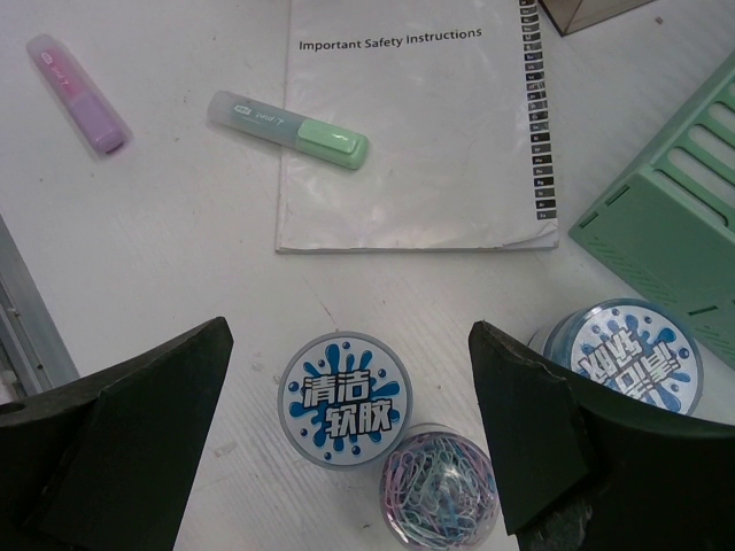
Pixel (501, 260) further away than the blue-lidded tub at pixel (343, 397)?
Yes.
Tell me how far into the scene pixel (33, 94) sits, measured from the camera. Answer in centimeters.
34.2 centimeters.
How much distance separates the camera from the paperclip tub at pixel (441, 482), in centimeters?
21.8 centimeters.
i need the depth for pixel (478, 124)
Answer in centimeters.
30.5 centimeters.
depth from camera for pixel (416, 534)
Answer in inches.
8.4 inches.
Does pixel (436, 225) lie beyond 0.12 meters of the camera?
Yes.
